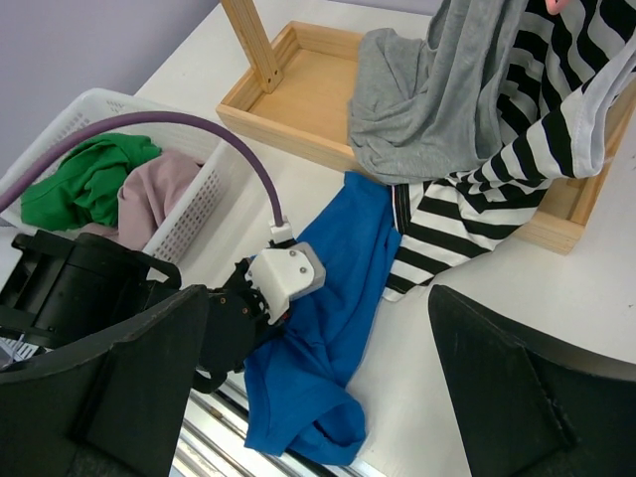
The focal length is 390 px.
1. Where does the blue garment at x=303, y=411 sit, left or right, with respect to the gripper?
left
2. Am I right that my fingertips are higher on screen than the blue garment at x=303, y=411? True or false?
True
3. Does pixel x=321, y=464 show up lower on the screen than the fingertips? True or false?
True
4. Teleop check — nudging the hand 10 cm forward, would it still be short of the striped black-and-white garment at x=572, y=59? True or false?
True
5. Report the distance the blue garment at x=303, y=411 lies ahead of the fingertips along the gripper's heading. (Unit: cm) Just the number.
5.2
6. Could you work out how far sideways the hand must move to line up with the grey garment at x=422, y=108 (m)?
right: 0.129
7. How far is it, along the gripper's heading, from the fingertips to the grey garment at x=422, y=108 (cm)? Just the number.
35.9
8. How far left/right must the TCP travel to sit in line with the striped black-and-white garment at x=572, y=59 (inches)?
right: 8.2
